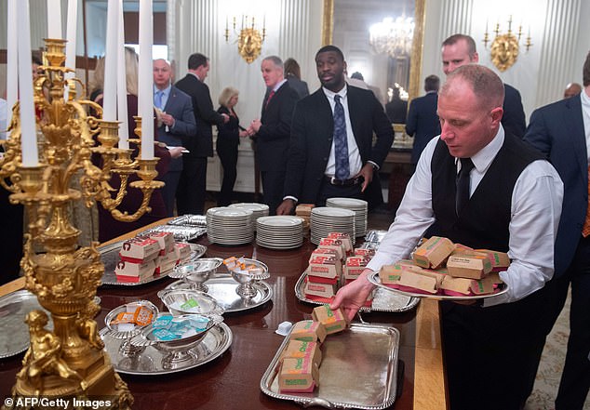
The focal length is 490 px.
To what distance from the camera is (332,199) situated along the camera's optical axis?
2555mm

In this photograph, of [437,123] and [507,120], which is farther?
[437,123]

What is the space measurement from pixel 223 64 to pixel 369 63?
2.01m

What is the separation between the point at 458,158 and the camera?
163 centimetres

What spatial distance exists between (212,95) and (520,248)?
607 centimetres

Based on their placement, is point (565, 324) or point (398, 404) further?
point (565, 324)

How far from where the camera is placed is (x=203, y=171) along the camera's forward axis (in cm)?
492

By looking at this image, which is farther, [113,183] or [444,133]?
[113,183]

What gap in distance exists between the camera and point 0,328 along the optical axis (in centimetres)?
120

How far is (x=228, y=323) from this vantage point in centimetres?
131

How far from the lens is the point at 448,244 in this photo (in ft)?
4.13

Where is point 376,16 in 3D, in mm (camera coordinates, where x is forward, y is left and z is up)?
(6480, -1072, 2487)

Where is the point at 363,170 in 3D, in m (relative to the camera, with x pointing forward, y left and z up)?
(3.03, -0.42, 0.21)

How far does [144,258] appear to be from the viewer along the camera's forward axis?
60.3 inches

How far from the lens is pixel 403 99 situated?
6570mm

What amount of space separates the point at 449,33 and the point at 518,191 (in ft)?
17.8

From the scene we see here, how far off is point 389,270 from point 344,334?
0.65 feet

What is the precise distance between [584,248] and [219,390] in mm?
1837

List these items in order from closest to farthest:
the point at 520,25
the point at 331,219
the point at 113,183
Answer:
the point at 331,219
the point at 113,183
the point at 520,25

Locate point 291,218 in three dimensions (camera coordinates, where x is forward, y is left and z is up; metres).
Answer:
(2.20, 0.01, -0.06)

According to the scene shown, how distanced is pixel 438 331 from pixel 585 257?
4.01 feet

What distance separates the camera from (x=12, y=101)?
2.93ft

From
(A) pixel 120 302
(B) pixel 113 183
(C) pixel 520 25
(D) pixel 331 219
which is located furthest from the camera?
(C) pixel 520 25
